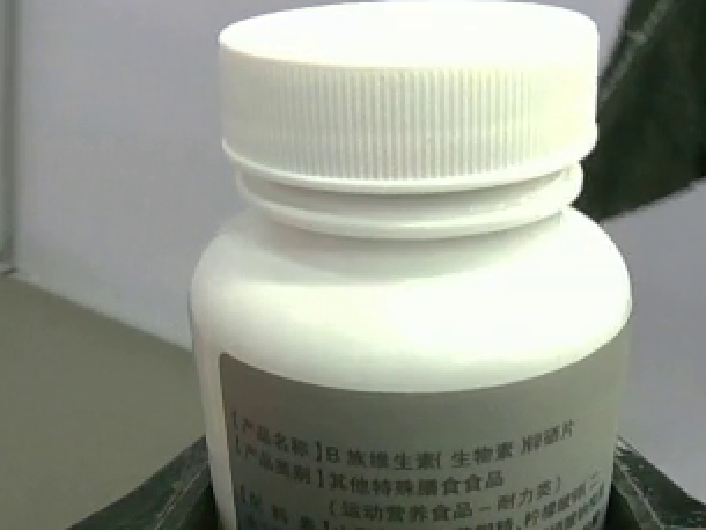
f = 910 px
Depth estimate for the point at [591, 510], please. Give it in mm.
approximately 102 millimetres
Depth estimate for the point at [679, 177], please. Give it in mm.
approximately 231 millimetres
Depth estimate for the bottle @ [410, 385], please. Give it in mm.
approximately 85 millimetres
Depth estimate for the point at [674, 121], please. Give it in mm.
approximately 221 millimetres
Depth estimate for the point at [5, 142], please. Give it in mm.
approximately 986 millimetres
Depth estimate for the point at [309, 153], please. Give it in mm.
approximately 84 millimetres
